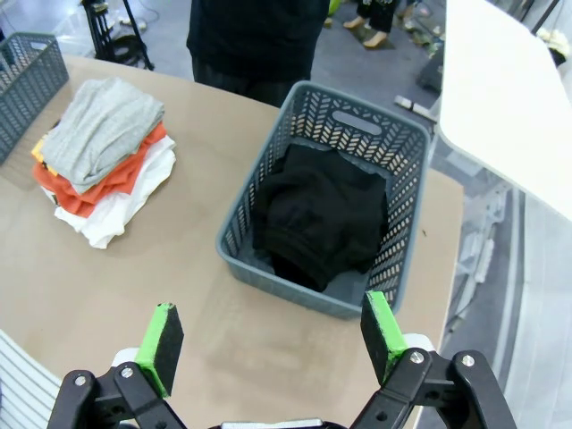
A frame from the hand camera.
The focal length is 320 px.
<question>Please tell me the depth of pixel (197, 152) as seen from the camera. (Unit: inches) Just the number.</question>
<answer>21.3</answer>
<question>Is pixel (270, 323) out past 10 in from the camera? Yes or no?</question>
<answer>yes</answer>
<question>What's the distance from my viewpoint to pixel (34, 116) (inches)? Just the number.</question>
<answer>20.9</answer>
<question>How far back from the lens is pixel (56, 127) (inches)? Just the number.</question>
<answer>16.0</answer>
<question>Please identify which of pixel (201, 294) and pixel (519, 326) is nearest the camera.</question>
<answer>pixel (201, 294)</answer>
